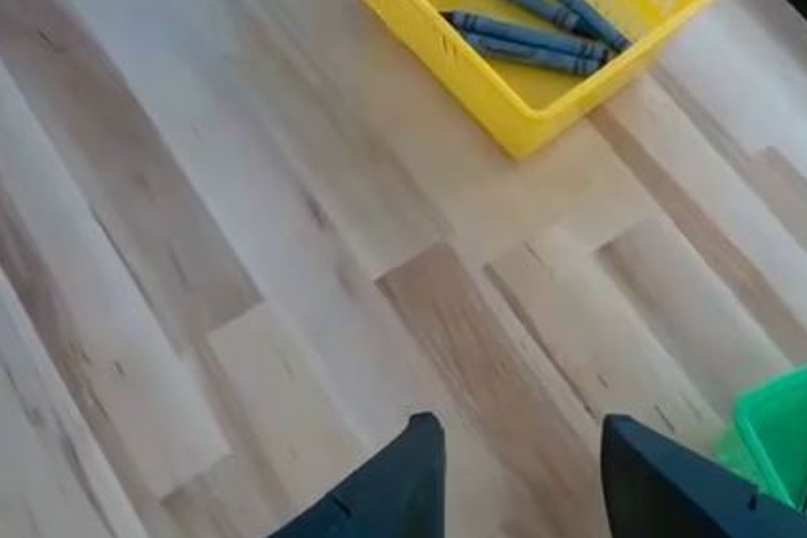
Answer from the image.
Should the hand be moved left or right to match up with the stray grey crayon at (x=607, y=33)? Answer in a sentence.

In the photo, the stray grey crayon at (x=607, y=33) is found to the right of the gripper.

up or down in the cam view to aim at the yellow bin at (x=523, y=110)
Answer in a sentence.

Pointing the TCP at the yellow bin at (x=523, y=110) means moving it in the image up.

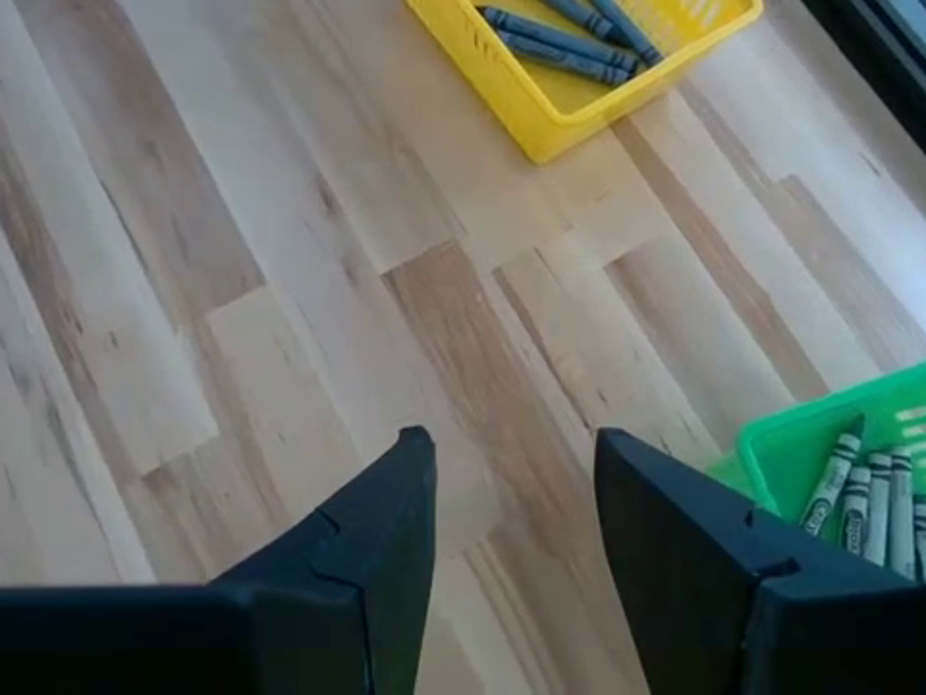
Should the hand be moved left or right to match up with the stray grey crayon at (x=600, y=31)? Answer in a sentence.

In the photo, the stray grey crayon at (x=600, y=31) is found to the right of the gripper.

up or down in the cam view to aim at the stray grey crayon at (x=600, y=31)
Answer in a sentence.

Pointing the TCP at the stray grey crayon at (x=600, y=31) means moving it in the image up.

